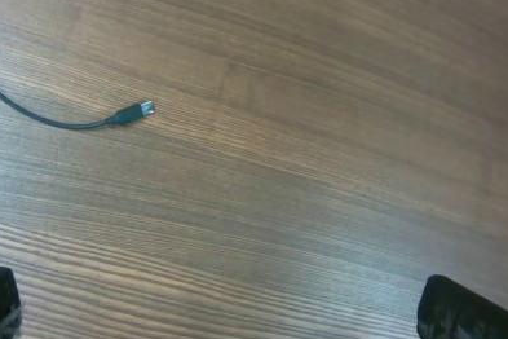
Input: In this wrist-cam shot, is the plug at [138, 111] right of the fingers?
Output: No
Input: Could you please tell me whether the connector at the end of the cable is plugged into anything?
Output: No, the connector is unplugged, with its metal tip exposed.
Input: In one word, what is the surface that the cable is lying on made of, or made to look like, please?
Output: Wood
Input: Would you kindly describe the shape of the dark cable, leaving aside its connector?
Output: Thin and gently curved
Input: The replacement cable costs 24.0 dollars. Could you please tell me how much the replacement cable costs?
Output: 24.0 dollars
